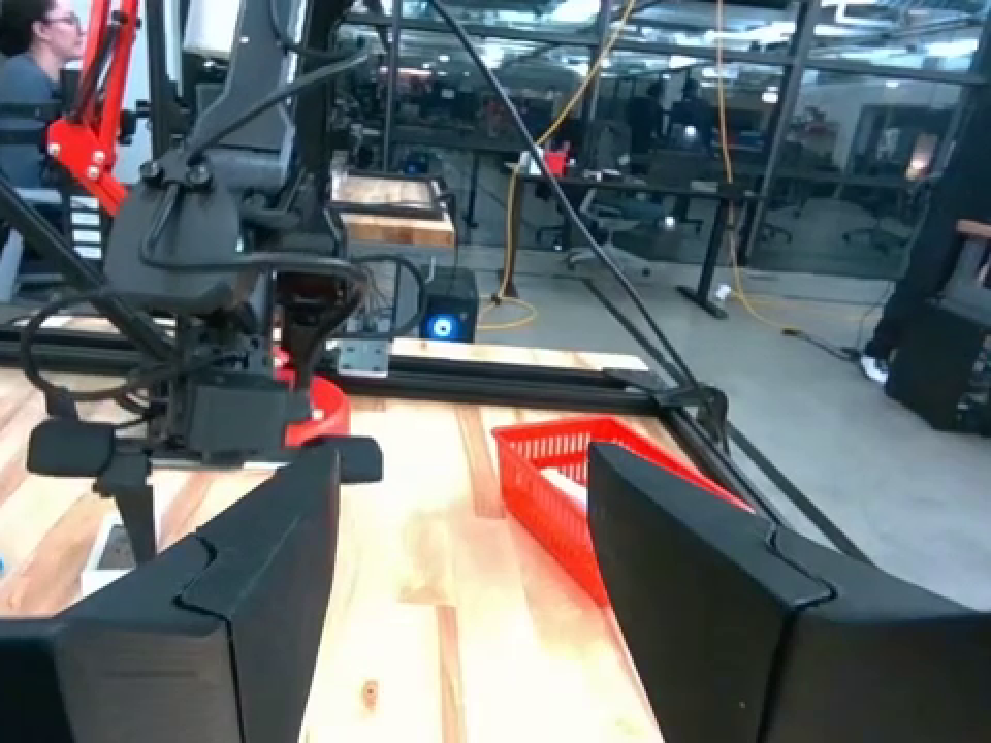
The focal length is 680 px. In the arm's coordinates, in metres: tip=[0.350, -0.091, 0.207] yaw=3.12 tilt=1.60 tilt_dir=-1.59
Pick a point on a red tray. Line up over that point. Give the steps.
Red tray: pixel (537, 446)
Spot straight below the gripper: below the image
Gap right in the image ≈ 0.095 m
Gap up in the image ≈ 0.369 m
Image right, in the arm's axes = (cos(yaw), sin(yaw)) = (cos(3.12), sin(3.12)) = (-1.000, 0.022)
Image up, in the arm's axes = (-sin(yaw), cos(yaw)) = (-0.022, -1.000)
Move = gap right × image right + gap up × image up = 0.095 × (-1.000, 0.022) + 0.369 × (-0.022, -1.000) = (-0.103, -0.367) m
Target = tip + move = (0.350, -0.091) + (-0.103, -0.367) = (0.247, -0.458) m
Distance to move = √((-0.103)² + (-0.367)²) = 0.381 m
Lined up before the move (within 0.02 m)? 0.381 ≥ 0.02, so no
